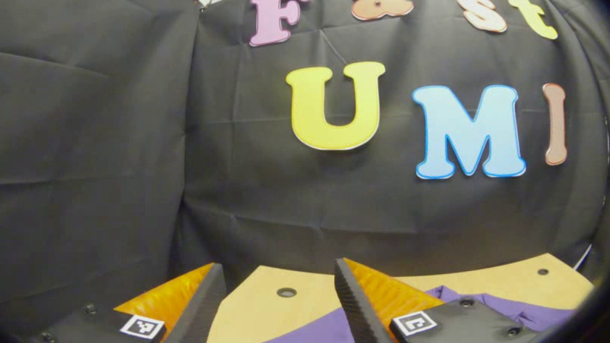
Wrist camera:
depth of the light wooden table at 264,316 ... 51.3 cm
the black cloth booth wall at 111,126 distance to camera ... 67.8 cm
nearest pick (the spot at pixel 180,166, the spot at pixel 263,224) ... The spot at pixel 263,224
